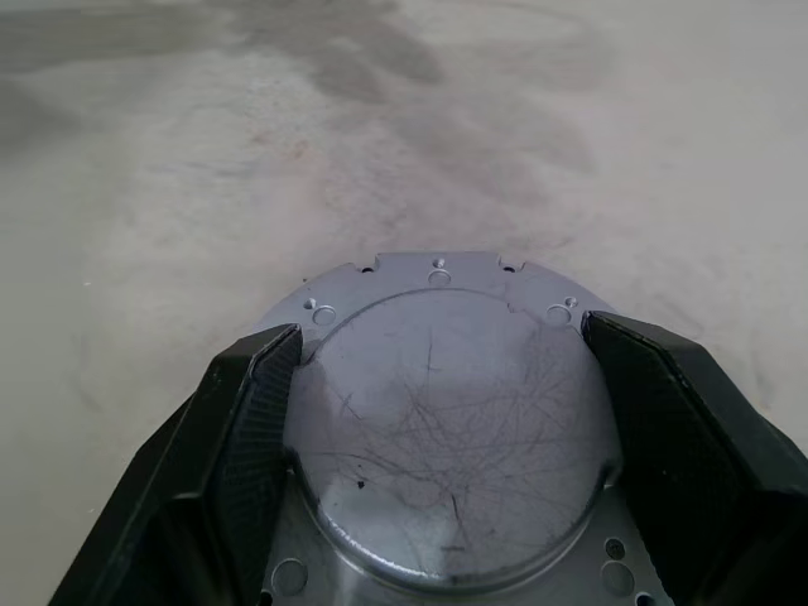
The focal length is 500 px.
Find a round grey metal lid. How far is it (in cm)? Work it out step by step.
Location: (452, 436)
Edges: (285, 434), (610, 408)
Size in the image = sqrt((610 - 285)**2 + (434 - 408)**2) = 326 px
Real size ~ 5.9 cm
Depth = focal length * real size / size in the image = 500 * 5.9 / 326 = 9.0 cm
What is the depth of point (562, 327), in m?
0.10
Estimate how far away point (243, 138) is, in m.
0.19
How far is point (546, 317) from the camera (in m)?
0.11
